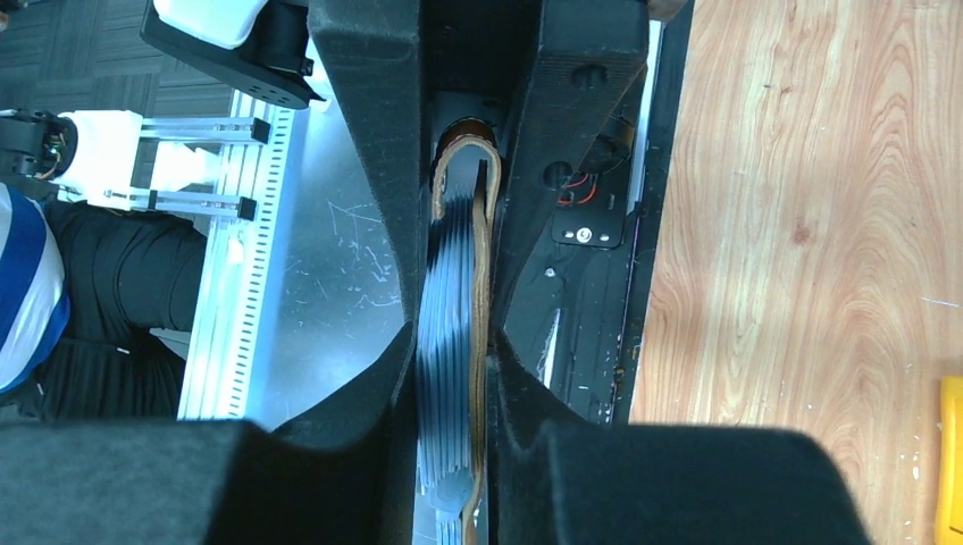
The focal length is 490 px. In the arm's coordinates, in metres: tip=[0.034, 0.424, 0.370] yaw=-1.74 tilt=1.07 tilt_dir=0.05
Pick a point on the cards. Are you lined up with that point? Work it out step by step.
Cards: at (444, 341)
Where the gripper would land, going straight down: (607, 344)
Offset right in the image ≈ 0.008 m, ignoring height (the point only appears left of the landing spot because of the viewpoint)
Offset up in the image ≈ -0.003 m
Image right, in the arm's axes = (cos(yaw), sin(yaw)) = (cos(-1.74), sin(-1.74)) = (-0.168, -0.986)
Image up, in the arm's axes = (-sin(yaw), cos(yaw)) = (0.986, -0.168)
Move = offset right × image right + offset up × image up = 0.008 × (-0.168, -0.986) + (-0.003) × (0.986, -0.168) = (-0.004, -0.007) m
New position = tip + move = (0.034, 0.424) + (-0.004, -0.007) = (0.030, 0.417) m
Length of the move = √((-0.004)² + (-0.007)²) = 0.008 m
Lined up (within 0.02 m)? 0.008 < 0.02, so yes
